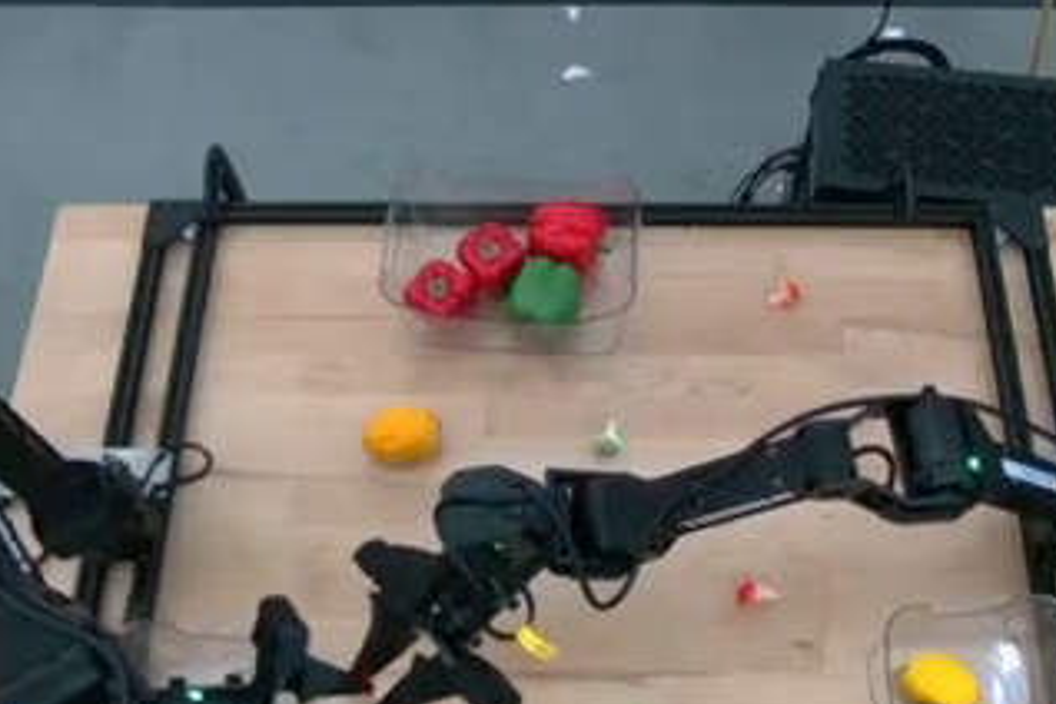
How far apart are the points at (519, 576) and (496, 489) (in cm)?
9.7
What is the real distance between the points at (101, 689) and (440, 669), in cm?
24.1
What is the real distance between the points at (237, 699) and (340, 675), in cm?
7.9
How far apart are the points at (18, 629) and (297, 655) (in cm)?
17.3
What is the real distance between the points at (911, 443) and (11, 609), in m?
0.59
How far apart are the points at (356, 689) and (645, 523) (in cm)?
24.7
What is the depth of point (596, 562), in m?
0.80
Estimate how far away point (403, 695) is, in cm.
79.8
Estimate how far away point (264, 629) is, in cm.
73.5
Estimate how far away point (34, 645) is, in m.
0.63
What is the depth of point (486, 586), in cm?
80.7
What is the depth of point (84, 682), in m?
0.63
